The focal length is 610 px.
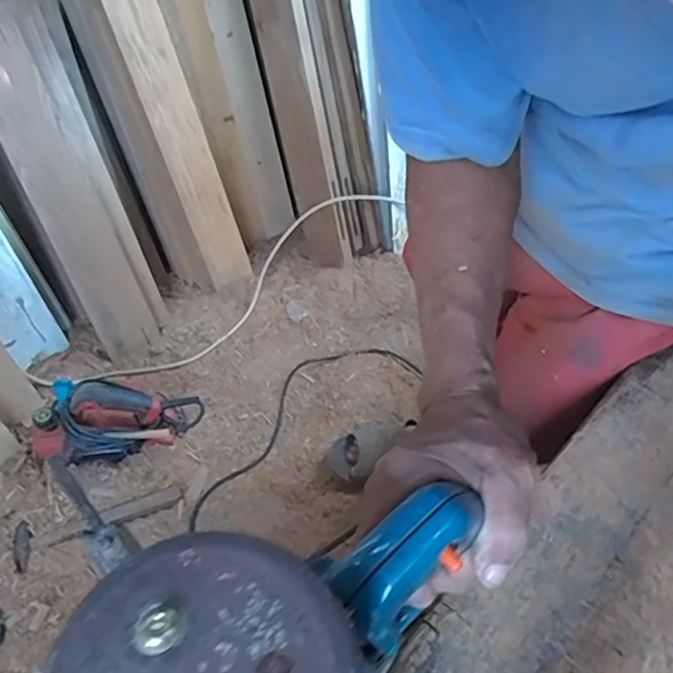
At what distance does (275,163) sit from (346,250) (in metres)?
0.302

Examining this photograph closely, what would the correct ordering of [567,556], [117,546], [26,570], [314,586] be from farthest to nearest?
1. [26,570]
2. [567,556]
3. [117,546]
4. [314,586]

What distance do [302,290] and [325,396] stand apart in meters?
0.309

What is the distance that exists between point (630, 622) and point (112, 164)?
4.288 ft

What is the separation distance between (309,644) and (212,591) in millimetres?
37

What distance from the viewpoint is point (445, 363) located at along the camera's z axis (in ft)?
1.268

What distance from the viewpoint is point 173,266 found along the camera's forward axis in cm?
150.5

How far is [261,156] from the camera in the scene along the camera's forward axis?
1.541m

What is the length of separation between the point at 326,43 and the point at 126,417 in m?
0.888

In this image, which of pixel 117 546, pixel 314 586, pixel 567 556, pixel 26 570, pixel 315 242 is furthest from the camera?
pixel 315 242

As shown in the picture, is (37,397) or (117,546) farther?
(37,397)

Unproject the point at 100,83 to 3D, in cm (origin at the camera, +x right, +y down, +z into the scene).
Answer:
(-51.4, -55.2, 133.8)

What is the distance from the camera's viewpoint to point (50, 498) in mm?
1098

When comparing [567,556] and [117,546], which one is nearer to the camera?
[117,546]

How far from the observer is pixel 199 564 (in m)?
0.214

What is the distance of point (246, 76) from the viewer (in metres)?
1.462

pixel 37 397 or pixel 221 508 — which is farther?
pixel 37 397

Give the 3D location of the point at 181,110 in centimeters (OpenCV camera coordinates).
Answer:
(-33.1, -48.4, 131.3)

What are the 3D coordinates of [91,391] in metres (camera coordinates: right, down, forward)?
(-0.430, 0.096, 1.080)

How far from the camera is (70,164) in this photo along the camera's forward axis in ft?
4.171

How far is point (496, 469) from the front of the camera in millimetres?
330

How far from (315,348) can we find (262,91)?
2.153 feet

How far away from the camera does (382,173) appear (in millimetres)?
1453
